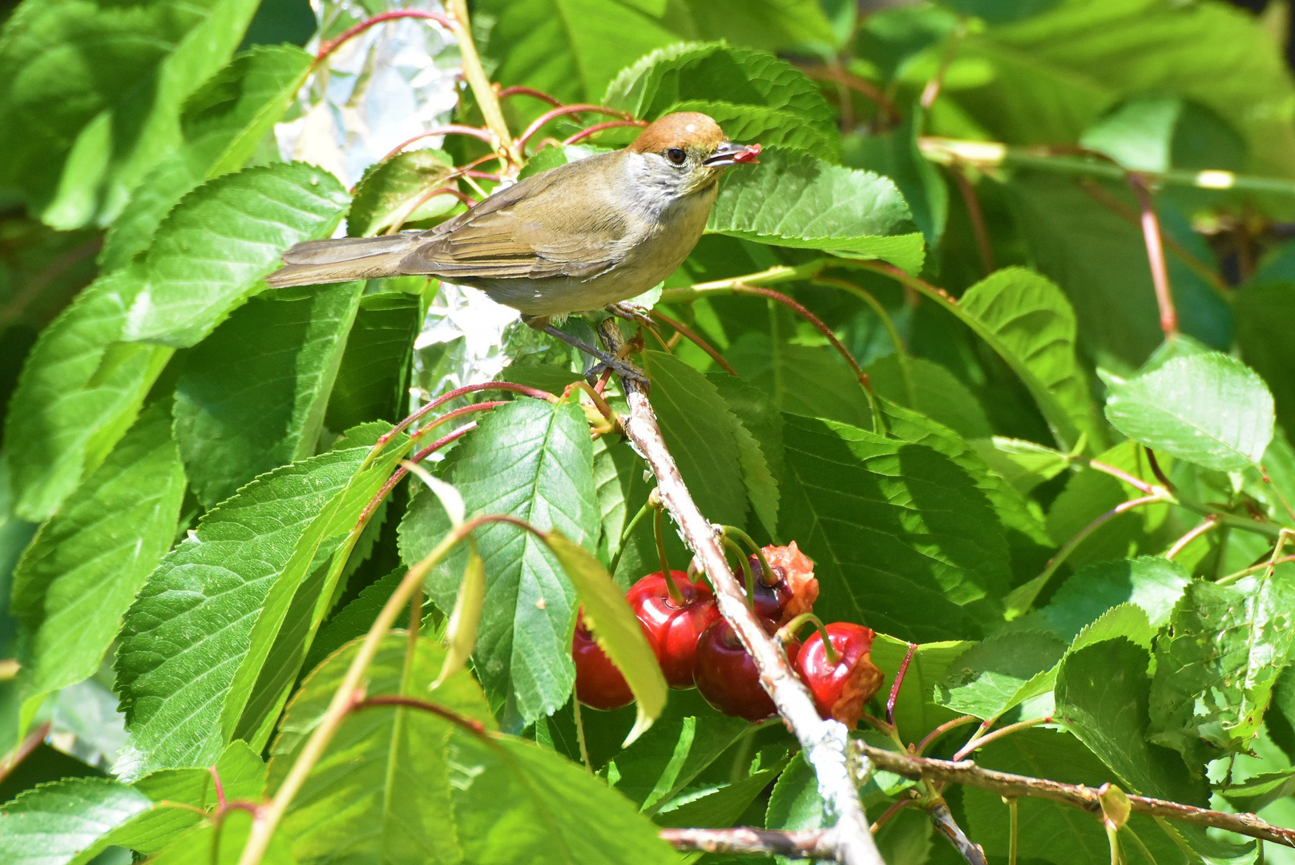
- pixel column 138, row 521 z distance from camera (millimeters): 423
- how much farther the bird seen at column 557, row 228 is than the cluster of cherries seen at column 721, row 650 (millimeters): 137
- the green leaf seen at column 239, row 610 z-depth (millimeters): 363
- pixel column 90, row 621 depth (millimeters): 415
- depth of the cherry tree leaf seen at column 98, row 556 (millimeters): 424
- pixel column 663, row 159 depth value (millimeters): 438
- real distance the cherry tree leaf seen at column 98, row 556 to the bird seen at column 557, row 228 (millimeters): 171
